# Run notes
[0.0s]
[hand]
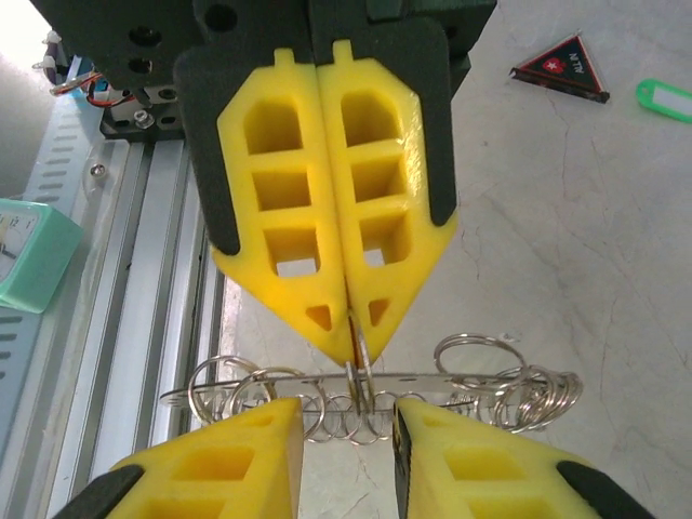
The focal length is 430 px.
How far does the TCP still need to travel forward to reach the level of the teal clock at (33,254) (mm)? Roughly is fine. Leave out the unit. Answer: 150
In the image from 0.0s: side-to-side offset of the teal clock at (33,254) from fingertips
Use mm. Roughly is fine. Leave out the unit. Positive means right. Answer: -180
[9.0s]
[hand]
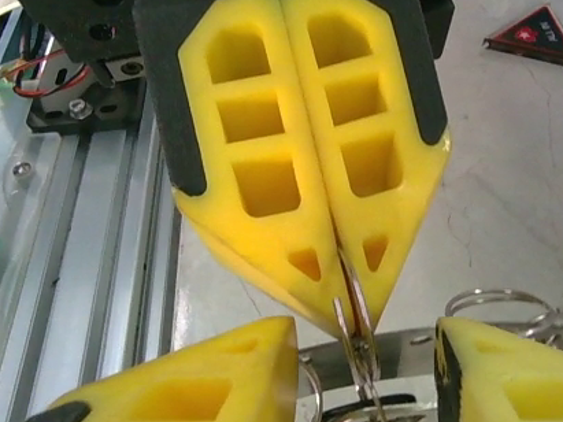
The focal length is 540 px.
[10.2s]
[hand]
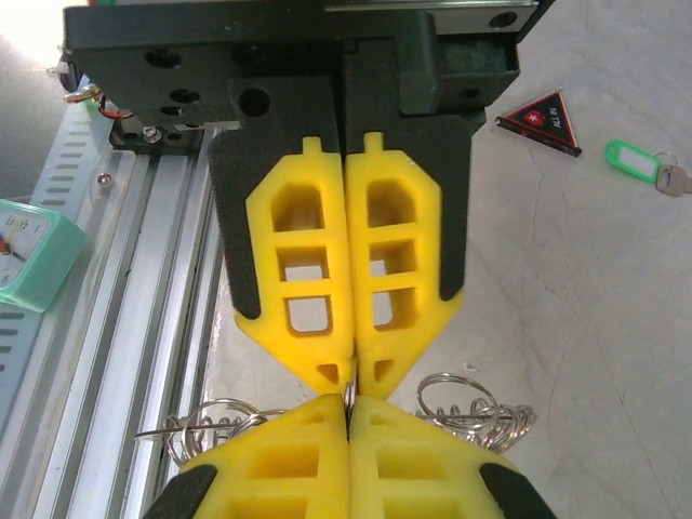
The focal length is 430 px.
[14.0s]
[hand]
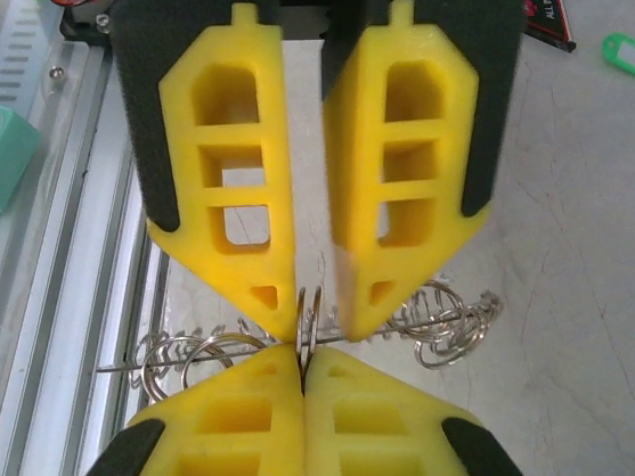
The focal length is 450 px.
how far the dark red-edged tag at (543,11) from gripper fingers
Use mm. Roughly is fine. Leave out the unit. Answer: 336
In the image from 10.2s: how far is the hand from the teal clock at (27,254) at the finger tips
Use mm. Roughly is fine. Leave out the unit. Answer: 260
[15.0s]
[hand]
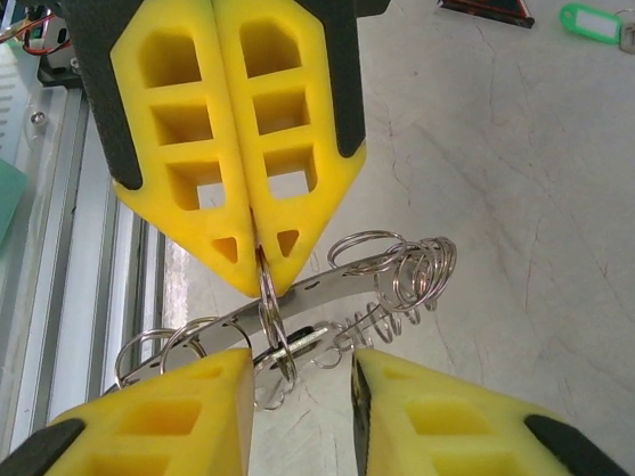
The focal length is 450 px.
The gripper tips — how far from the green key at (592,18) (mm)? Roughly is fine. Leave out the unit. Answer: 344
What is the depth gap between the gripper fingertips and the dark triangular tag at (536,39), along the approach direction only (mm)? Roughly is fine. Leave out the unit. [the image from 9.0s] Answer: 301
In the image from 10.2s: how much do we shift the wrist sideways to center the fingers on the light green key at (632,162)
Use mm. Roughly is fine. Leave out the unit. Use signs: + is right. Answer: +219
